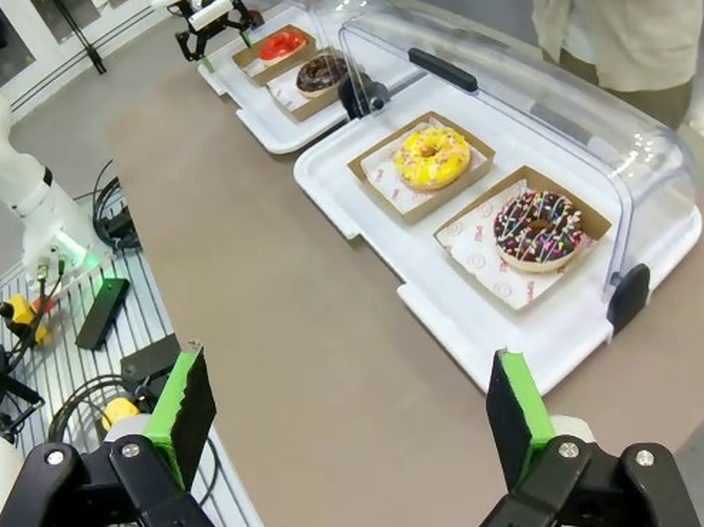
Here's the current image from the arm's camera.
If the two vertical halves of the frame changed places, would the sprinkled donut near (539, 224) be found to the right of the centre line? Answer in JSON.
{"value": "no"}
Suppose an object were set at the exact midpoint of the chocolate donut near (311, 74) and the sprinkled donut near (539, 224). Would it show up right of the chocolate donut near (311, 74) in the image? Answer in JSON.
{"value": "yes"}
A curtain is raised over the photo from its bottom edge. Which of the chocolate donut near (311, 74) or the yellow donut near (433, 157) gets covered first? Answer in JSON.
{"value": "the yellow donut"}
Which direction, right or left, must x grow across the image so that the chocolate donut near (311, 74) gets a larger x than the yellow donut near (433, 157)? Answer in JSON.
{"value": "left"}
